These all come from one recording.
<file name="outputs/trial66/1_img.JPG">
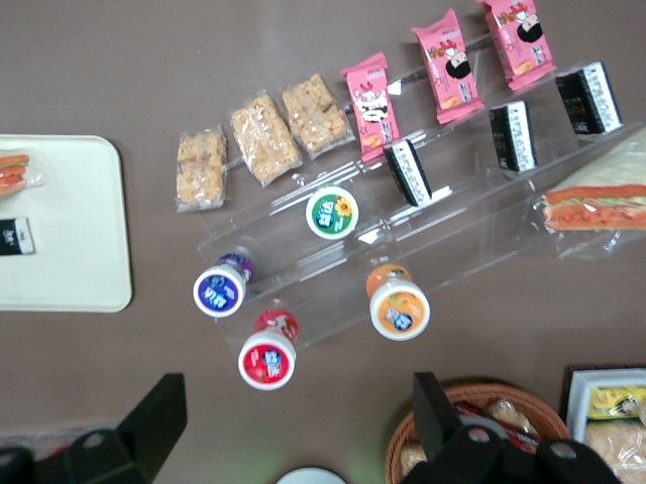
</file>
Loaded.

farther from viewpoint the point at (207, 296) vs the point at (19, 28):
point at (19, 28)
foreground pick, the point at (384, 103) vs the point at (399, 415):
point at (384, 103)
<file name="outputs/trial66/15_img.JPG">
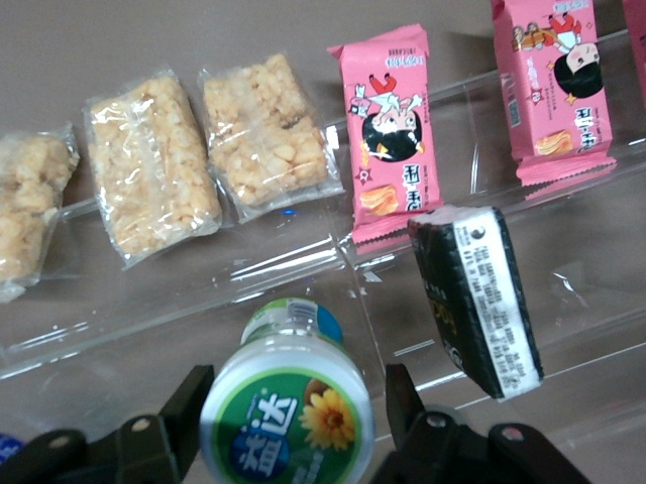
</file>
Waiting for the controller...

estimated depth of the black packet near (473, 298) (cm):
14.8
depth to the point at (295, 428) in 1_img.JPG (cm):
65.3
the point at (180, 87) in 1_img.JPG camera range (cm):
54.2
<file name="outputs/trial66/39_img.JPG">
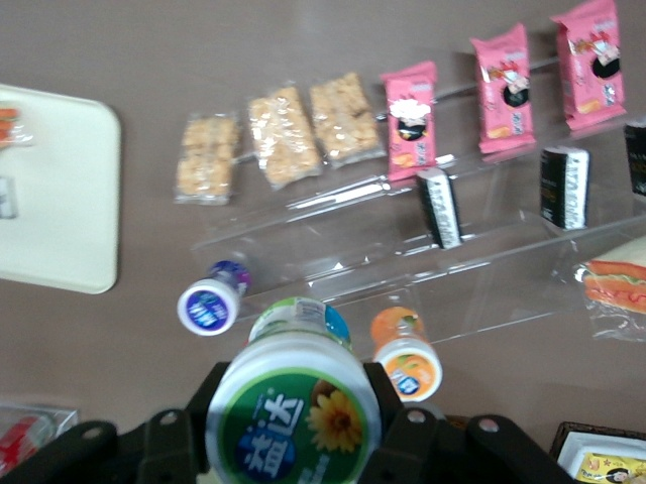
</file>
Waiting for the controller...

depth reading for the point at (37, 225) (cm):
54.0
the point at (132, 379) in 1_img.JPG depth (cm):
63.7
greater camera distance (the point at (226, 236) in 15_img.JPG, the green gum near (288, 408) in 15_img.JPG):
point at (226, 236) in 15_img.JPG
